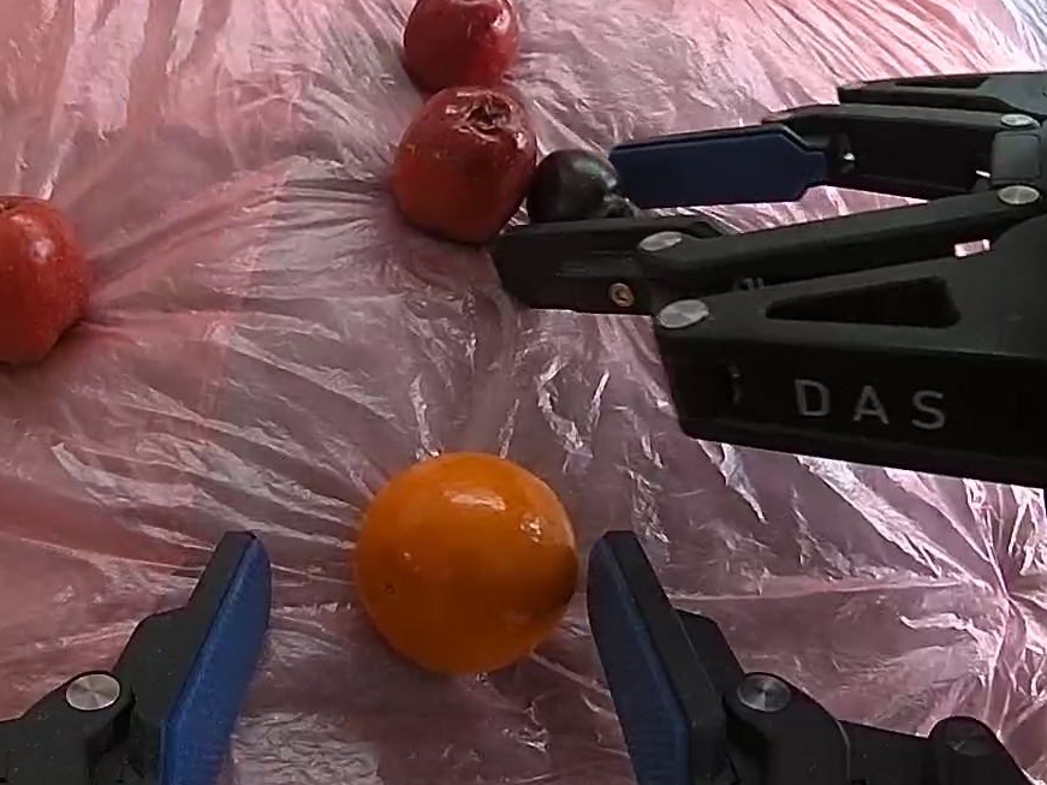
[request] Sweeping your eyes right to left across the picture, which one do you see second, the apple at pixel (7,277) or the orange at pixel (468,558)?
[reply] The apple.
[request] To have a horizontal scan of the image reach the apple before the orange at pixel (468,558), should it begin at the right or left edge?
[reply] Left.
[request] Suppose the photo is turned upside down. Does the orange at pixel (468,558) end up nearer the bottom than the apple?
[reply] No.
